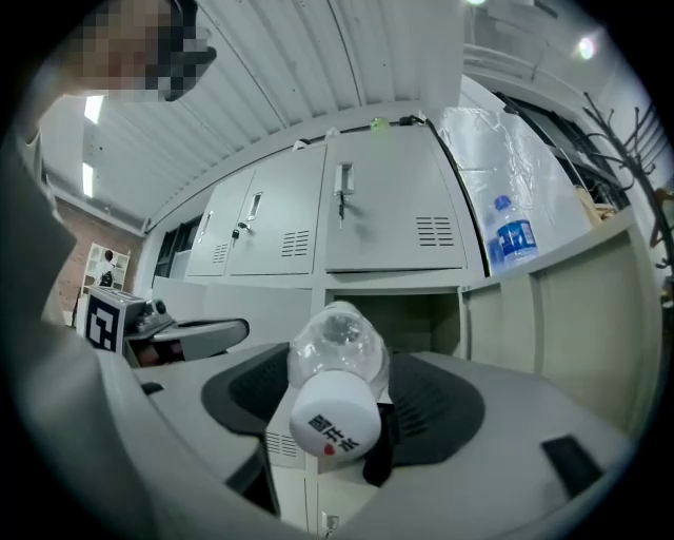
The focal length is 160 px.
Measured from the camera, the point at 363,281 is 28.3 centimetres away.
Measured in 3D, the distance from the bottle at 335,363 to the point at 363,281 is 22.0 centimetres.
The actual distance between the point at 258,277 and the point at 407,138 is close to 53.1 centimetres.
The bottle at 335,363 lies at roughly 7.0 centimetres from the camera.
The point at 407,138 is farther from the camera than the point at 202,332 by 21.4 centimetres.
For the point at 258,277 versus the point at 350,235, closer to the camera is the point at 350,235.
The camera sees the point at 288,327 at a depth of 28.9 centimetres.
